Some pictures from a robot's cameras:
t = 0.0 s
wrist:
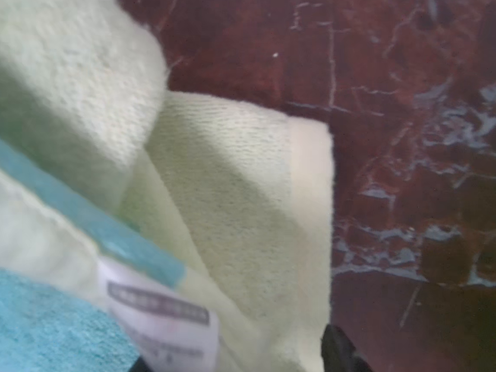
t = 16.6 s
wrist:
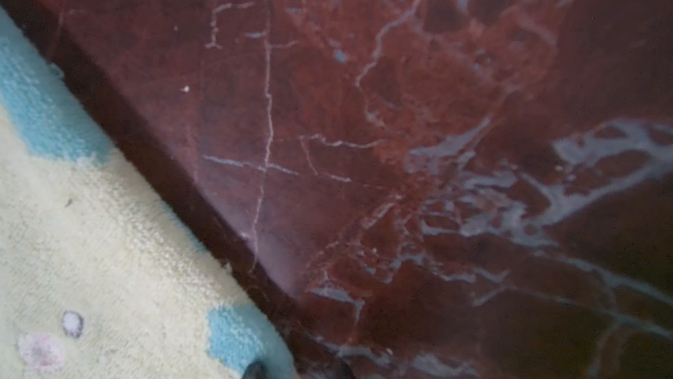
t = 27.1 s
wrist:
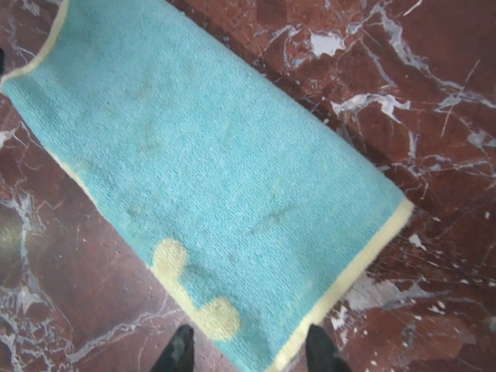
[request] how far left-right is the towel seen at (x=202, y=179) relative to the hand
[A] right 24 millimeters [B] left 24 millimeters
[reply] B
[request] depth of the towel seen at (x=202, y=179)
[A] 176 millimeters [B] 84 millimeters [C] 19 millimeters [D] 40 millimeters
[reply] A
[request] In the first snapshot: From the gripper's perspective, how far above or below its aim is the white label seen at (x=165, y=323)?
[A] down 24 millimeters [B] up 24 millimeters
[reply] B
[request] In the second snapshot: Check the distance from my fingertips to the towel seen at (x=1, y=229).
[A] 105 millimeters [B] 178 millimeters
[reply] A
